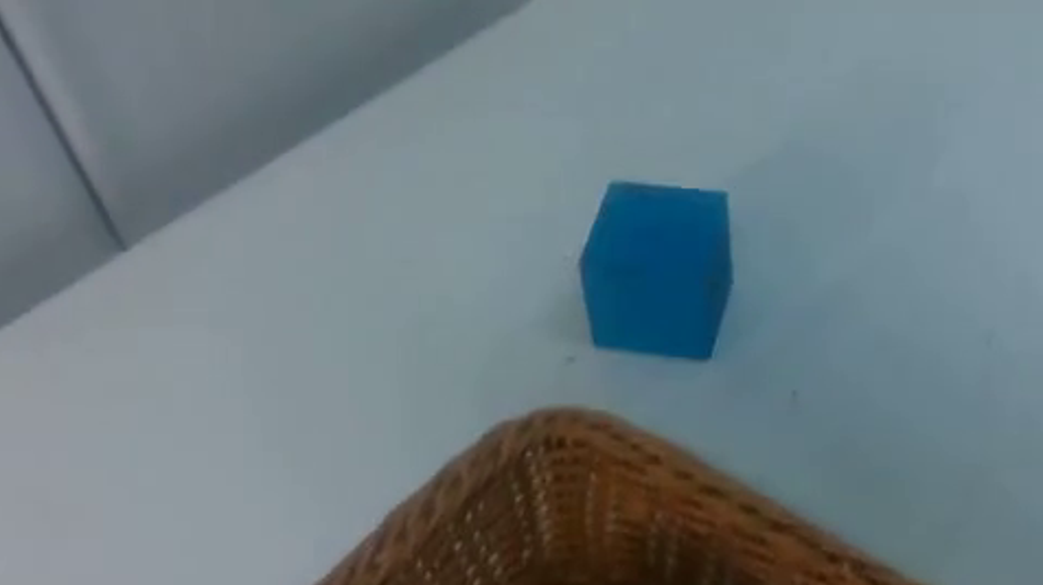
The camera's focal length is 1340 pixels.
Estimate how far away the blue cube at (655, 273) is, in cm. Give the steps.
Real size ≈ 6.7 cm
Edges: (647, 353), (664, 187)
Apparent size = √((664 - 647)² + (353 - 187)²) = 167 px
Distance = focal length · real size / apparent size = 1340 · 6.7 / 167 = 53.8 cm
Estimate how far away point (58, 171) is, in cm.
61.2
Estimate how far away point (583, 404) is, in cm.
53.9
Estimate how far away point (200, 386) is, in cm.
56.4
